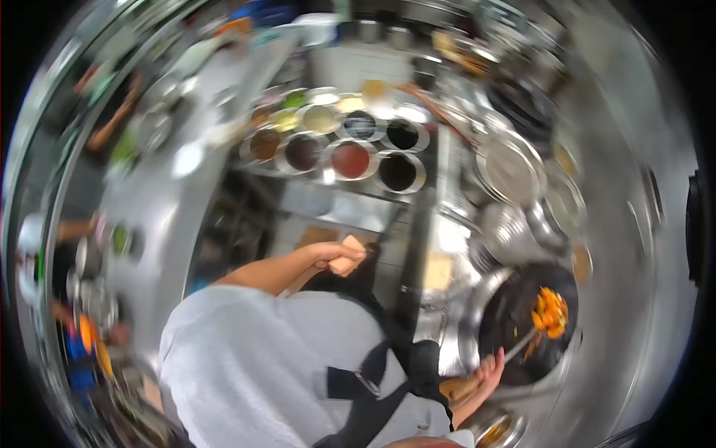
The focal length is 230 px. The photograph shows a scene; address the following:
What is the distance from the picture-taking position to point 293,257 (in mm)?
507

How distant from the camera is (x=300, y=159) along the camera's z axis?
0.726 m

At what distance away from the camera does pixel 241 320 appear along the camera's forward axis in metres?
0.159

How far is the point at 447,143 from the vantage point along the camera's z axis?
0.863 meters

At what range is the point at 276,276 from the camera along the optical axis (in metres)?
0.458

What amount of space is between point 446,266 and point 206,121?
109.0 centimetres

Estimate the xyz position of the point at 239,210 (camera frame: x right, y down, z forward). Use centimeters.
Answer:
(-57.9, -8.3, 106.6)

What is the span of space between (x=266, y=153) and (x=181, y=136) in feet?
1.608

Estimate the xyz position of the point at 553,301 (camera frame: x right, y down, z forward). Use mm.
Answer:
(653, 243, 506)

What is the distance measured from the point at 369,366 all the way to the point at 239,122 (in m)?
0.924

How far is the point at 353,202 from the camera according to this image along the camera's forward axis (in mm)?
1193

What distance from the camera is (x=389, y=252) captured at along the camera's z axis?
5.038ft

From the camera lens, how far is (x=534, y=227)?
2.548ft

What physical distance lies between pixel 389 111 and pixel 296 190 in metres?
0.559

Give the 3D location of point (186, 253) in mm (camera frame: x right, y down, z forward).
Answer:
(-602, 95, 667)

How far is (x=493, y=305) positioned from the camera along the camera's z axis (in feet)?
2.093

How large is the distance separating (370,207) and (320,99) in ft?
2.173

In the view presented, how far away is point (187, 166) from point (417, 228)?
111.5cm
